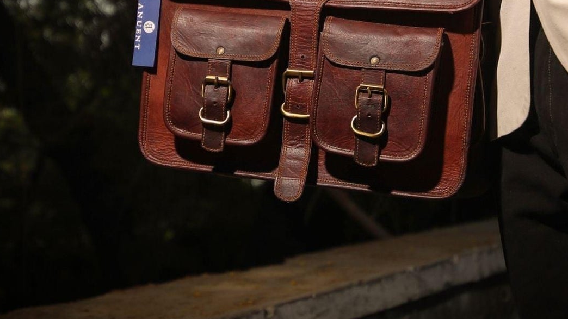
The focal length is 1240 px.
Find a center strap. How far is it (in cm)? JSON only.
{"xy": [301, 67], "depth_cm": 131.8}
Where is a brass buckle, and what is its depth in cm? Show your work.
Position in the image: (229, 98)
Endpoints: (215, 126), (217, 75)
Size in pixels = √((217 − 215)² + (126 − 75)²) = 51 px
True size ≈ 5.5 cm
Depth = focal length × true size / size in pixels = 1240 × 5.5 / 51 = 133.7 cm
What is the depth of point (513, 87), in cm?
122.9
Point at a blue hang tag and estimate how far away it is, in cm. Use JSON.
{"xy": [146, 25], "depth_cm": 139.0}
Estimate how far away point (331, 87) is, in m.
1.293
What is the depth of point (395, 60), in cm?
128.2
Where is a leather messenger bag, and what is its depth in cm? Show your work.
Position in the image: (318, 43)
Endpoints: (158, 36), (479, 49)
Size in pixels = √((479 − 158)² + (49 − 36)²) = 321 px
True size ≈ 34.3 cm
Depth = focal length × true size / size in pixels = 1240 × 34.3 / 321 = 132.5 cm
